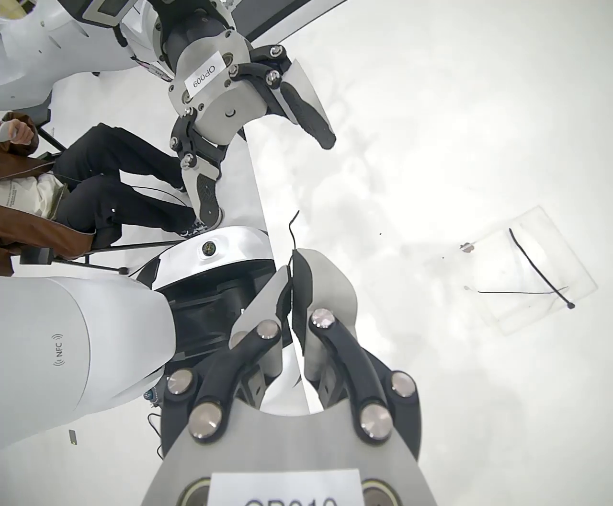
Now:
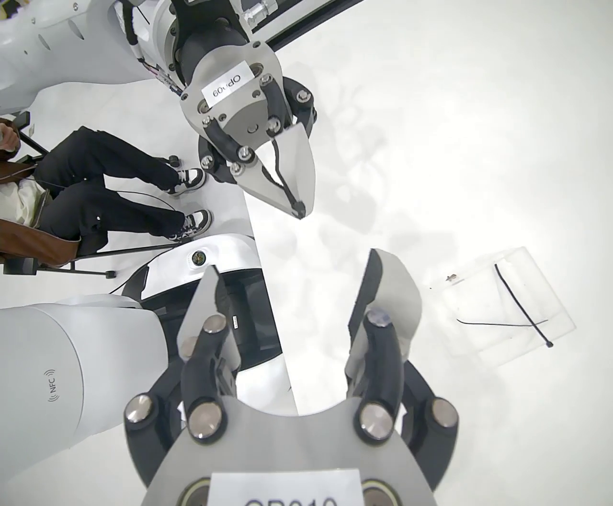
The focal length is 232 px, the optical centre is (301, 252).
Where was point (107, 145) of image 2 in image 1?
[123, 141]
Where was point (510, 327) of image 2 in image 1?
[529, 295]
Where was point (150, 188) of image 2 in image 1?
[164, 185]
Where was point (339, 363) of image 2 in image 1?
hidden
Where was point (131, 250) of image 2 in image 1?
[144, 245]
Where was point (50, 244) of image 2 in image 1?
[65, 235]
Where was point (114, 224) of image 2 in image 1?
[128, 218]
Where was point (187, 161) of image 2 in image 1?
hidden
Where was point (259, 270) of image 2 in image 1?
[271, 261]
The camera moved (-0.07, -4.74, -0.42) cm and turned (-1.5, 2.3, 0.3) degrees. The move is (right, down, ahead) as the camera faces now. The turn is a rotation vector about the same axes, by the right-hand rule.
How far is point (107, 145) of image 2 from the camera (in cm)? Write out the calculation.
Same point in image 1: (123, 141)
Lens distortion: too large to triangulate
Depth by eye ~ 82.1 cm
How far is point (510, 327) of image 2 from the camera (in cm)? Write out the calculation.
Same point in image 1: (529, 295)
Lens distortion: too large to triangulate
Depth by eye ~ 25.0 cm
